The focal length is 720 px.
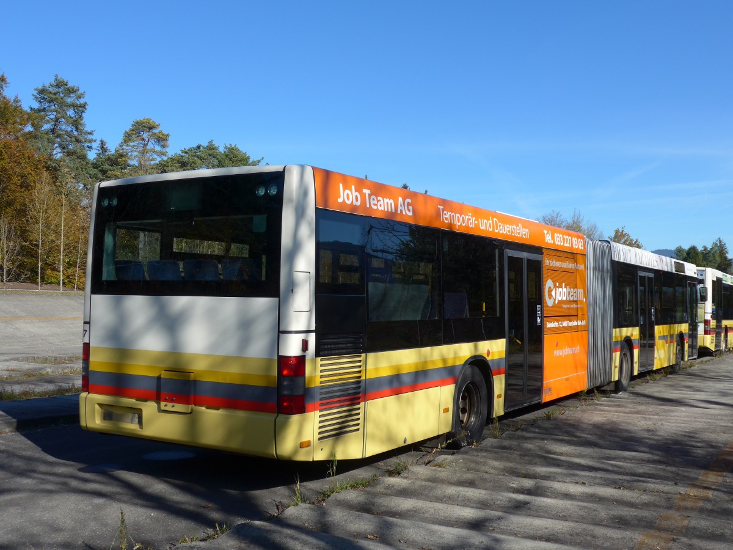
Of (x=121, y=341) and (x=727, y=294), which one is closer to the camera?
(x=121, y=341)

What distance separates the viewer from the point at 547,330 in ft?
36.2

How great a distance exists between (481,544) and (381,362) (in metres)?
2.55

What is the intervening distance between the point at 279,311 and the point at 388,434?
1.92 metres

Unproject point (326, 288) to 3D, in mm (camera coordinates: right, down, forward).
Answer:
(-349, 115, 6320)

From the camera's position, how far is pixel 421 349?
25.1 ft

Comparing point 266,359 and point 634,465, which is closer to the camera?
point 266,359

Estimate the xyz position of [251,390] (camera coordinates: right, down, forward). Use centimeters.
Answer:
(-97, 97, 613)

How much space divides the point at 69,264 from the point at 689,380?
43034mm

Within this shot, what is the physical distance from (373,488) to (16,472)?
3.64m

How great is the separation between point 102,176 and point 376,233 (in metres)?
70.6

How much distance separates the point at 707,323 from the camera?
2430 cm

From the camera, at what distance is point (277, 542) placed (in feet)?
15.2

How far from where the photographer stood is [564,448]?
851 cm

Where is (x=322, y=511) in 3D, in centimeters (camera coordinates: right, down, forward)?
(-33, 177, 543)

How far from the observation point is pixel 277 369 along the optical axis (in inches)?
236

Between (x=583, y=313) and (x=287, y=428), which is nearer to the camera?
(x=287, y=428)

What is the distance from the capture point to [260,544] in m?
4.59

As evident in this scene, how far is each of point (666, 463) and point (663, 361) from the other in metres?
10.7

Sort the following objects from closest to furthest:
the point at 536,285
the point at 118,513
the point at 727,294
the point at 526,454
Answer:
the point at 118,513 < the point at 526,454 < the point at 536,285 < the point at 727,294

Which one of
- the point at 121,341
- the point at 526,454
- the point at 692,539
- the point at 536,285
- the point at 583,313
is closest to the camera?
the point at 692,539

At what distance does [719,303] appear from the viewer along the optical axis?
26062mm

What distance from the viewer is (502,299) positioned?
9664mm
